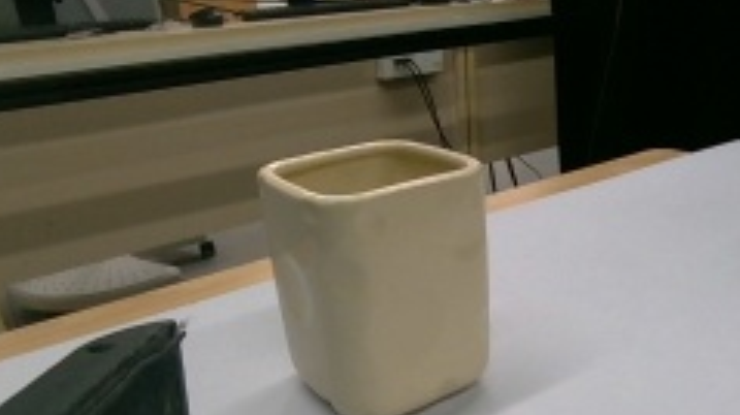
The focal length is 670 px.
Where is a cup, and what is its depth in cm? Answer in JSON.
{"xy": [376, 205], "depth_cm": 25.4}
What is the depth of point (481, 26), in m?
1.36
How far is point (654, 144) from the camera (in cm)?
162.7
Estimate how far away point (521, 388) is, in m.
0.32
